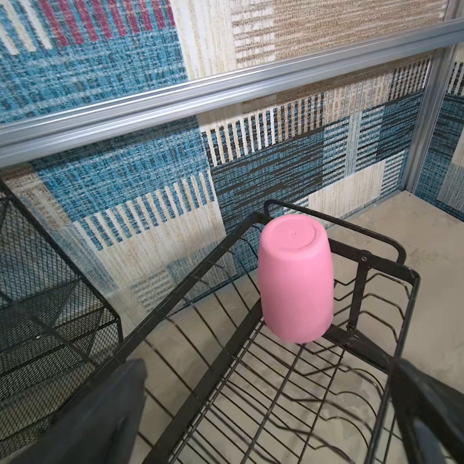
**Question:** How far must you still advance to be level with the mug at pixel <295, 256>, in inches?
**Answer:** 4.4 in

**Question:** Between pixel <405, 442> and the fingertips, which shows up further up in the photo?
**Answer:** the fingertips

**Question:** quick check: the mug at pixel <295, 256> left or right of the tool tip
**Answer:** right

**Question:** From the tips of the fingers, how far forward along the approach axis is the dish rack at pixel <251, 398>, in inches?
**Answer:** 7.2 in

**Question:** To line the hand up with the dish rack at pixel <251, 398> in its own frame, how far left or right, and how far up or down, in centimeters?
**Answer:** 2.7 cm to the left; 31.8 cm down

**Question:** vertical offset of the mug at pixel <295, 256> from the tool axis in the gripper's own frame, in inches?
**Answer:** 1.0 in down

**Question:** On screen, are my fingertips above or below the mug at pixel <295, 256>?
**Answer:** below

